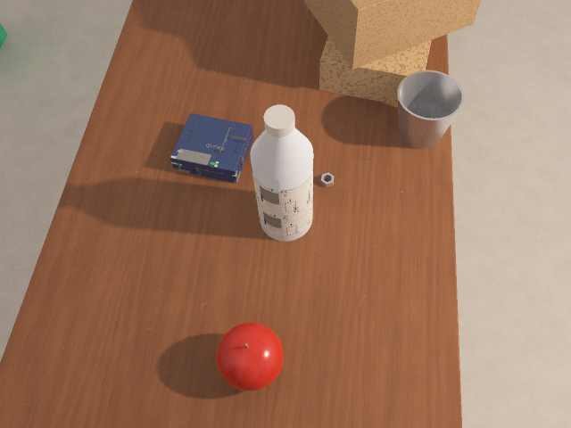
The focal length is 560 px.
Which object has the greater depth, the bottle near column 283, row 176 or the cup near column 427, row 102?
The cup.

Could you estimate how far the box near column 212, row 148 is from the camera?
29.1 in.

What distance separates the point at column 326, row 176 from the camera?
29.2 in.

